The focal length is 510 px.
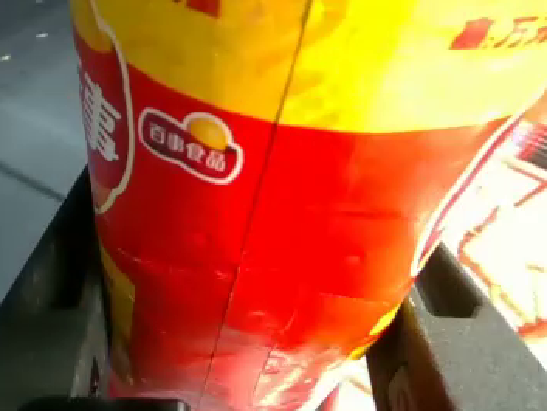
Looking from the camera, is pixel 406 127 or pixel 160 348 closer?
pixel 406 127

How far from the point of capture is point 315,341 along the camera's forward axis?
8.4cm

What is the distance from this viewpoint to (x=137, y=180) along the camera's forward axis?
2.54 inches

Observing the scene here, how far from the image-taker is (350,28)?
0.157 ft

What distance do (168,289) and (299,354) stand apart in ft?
0.082

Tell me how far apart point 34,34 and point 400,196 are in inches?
14.83

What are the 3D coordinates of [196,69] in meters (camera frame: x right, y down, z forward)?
(-0.008, -0.014, 0.051)

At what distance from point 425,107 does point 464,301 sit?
50mm

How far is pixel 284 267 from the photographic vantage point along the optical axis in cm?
7.1

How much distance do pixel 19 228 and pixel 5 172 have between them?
50 mm

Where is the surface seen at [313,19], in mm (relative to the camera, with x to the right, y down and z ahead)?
(3, -17, 47)

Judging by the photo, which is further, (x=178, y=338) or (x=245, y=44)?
(x=178, y=338)

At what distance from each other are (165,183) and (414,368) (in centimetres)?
5.2

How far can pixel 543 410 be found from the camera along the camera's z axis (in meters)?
0.079

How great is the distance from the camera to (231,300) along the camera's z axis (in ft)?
0.248

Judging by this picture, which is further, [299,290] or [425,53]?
[299,290]

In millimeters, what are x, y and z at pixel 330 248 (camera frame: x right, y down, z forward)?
(7, 6, 69)

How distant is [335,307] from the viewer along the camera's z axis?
7.8cm

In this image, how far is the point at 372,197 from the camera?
0.063m

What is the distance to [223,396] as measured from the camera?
3.69 inches
